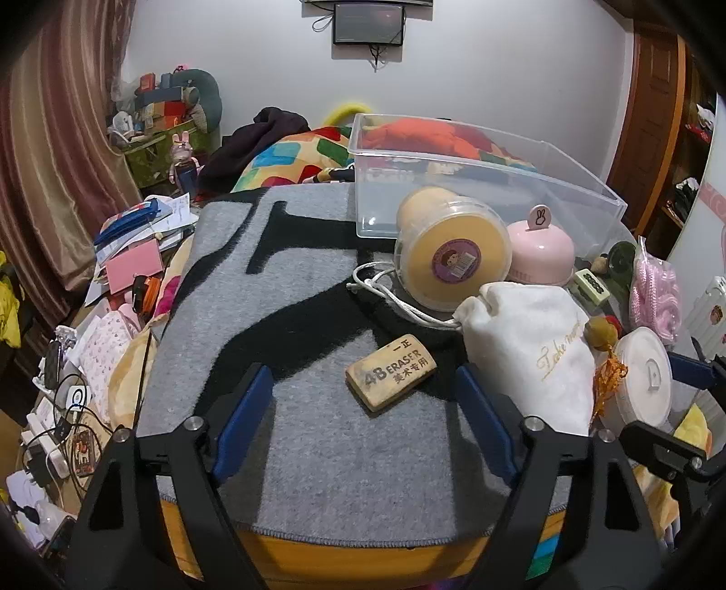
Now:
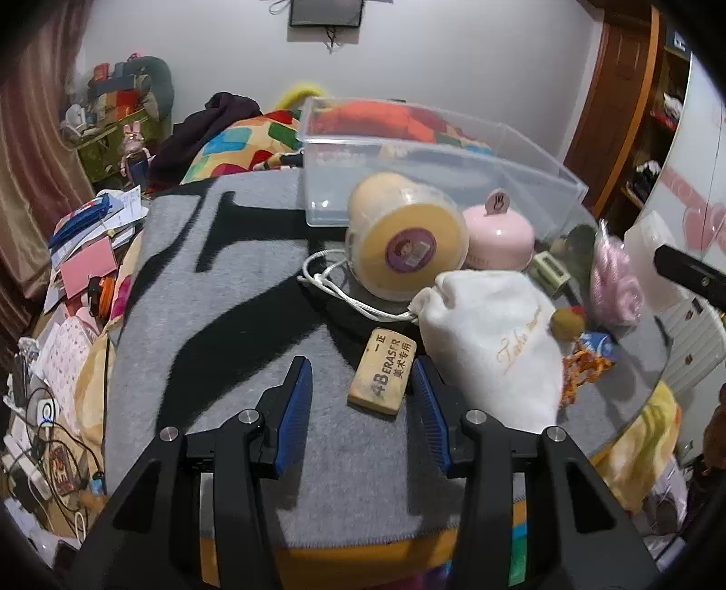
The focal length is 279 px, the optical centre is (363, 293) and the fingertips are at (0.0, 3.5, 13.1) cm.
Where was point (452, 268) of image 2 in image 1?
[496, 280]
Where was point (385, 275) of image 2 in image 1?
[431, 284]
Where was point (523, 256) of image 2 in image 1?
[564, 271]
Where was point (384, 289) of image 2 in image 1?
[430, 299]
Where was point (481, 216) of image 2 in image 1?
[524, 231]
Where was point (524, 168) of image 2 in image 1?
[566, 185]
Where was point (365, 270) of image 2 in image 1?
[412, 279]
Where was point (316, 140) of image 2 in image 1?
[365, 153]
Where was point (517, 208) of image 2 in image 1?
[558, 224]
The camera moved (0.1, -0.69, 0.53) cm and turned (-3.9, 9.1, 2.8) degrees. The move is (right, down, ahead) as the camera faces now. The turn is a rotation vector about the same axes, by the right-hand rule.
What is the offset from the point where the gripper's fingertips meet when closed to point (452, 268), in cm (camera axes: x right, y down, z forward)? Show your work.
Same point in image 1: (496, 280)
Lens distortion: too large to triangulate
Estimated depth ≈ 15.6 cm
Right of the camera ≈ 5.2 cm
Down from the camera ≈ -1.4 cm
From the fingertips = (right, down, depth) - fingertips = (5.2, -1.4, 15.6) - (0.0, 3.5, 13.1) = (5.2, -4.9, 2.5) cm
Between the fingers? no
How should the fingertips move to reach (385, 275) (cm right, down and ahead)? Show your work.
Same point in image 1: (431, 284)
Lens distortion: small
With the camera's turn undone = (431, 284) rotated by (3.9, -9.1, -2.8) degrees = (385, 263)
Shift in y = 263 - 275 = -12 px
Pixels from centre = 263 - 293 = -30 px
Depth = (focal length × move down - pixels from centre × move ahead) / shift = (279 × (-0.69) - (-30) × 0.53) / (-12) = (-192.51 - (-15.9)) / (-12) = -176.61 / (-12) = 14.7 cm
Right of the camera = (x - centre x) × depth / focal length = (385 - 363) × 14.7 / 279 = 1.2 cm
Down from the camera = (y - centre y) × depth / focal length = (275 - 293) × 14.7 / 279 = -0.9 cm
From the fingertips = (right, down, depth) - fingertips = (1.2, -0.9, 14.7) - (0.0, 3.5, 13.1) = (1.2, -4.4, 1.6) cm
Between the fingers? no
